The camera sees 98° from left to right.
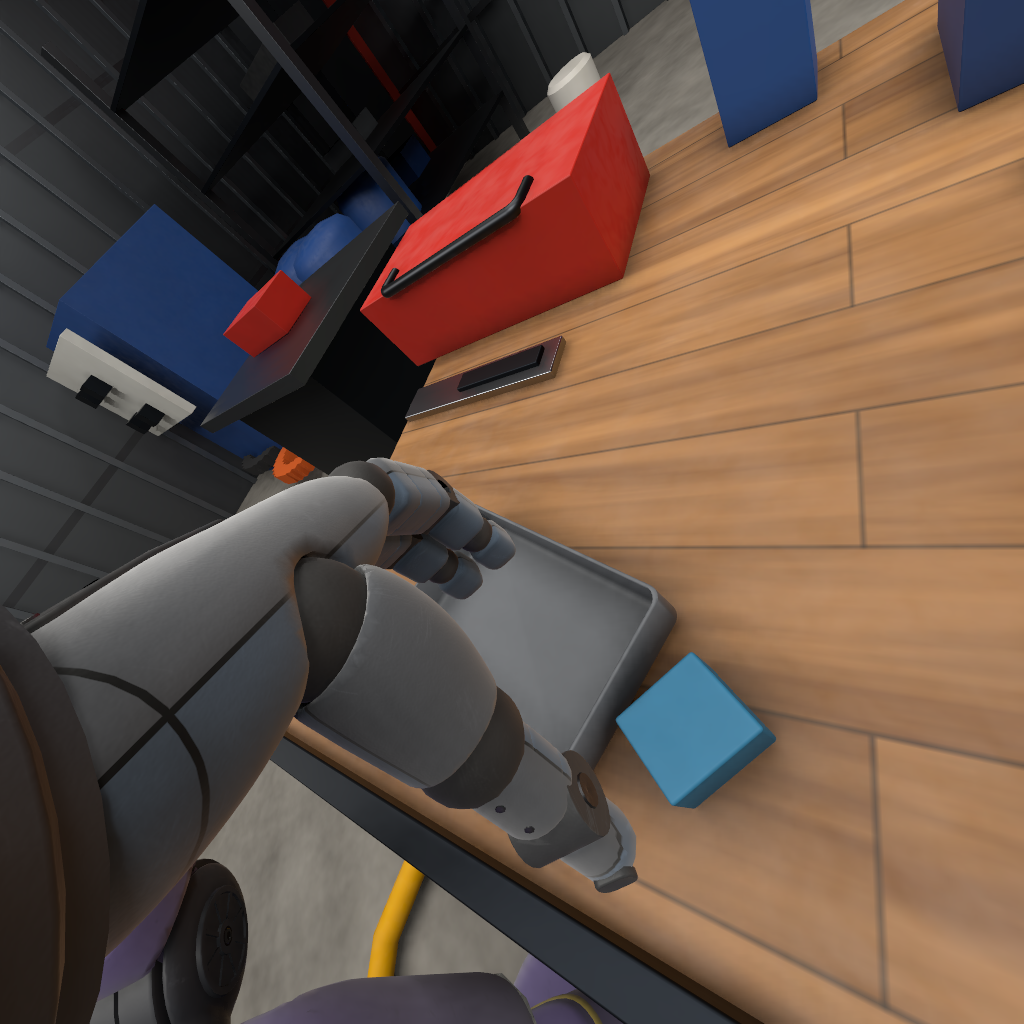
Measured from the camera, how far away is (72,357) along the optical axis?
2.684 metres

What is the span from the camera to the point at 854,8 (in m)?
2.064

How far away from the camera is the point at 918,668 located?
216mm

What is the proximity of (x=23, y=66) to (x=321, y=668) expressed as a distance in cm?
561.1

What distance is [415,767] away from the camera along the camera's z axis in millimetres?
74

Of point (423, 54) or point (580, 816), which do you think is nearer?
point (580, 816)

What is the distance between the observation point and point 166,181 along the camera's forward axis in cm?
375.5

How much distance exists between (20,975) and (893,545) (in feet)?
1.073

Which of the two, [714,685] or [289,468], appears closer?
[714,685]

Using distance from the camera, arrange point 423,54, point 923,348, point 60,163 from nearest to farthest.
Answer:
1. point 923,348
2. point 60,163
3. point 423,54

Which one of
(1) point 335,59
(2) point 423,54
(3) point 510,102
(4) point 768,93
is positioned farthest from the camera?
(2) point 423,54

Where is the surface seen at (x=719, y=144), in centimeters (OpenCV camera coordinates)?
(26.1, -46.2, 55.7)

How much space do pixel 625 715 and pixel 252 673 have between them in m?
0.243

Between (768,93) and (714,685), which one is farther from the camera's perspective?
(768,93)

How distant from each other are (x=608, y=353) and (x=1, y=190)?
4855 millimetres

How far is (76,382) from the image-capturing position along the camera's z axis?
9.880 feet

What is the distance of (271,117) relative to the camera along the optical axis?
3.640 m

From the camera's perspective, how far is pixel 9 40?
3102 mm

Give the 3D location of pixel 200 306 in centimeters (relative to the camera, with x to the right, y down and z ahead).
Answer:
(-211.6, -139.6, 301.1)

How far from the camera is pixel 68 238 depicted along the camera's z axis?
3.275 metres

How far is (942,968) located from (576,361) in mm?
497

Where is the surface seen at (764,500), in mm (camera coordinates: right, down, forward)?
(172, -8, 302)

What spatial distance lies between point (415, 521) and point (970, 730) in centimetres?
25.8
